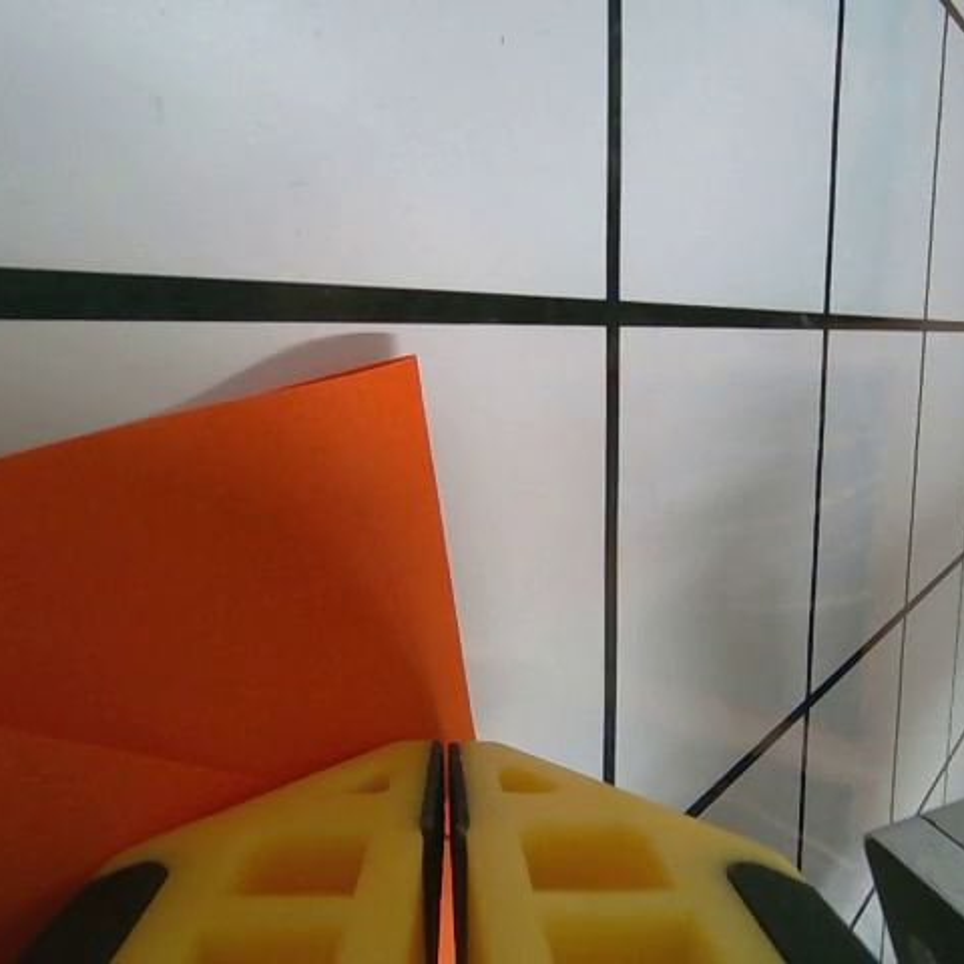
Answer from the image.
In the hand cam, gripper up or down to aim squarely at the orange sheet @ 153,621?
up

Horizontal alignment with the orange sheet @ 153,621 requires moving which way, left or right?
left

